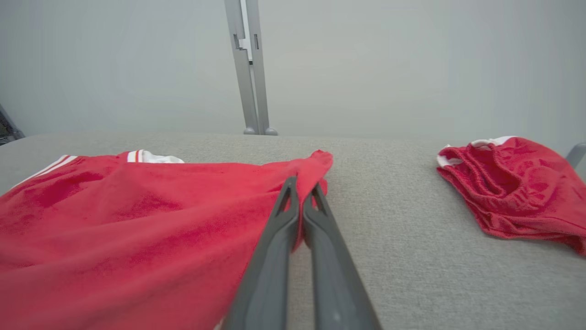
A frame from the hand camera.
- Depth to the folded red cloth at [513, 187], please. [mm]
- 209 mm.
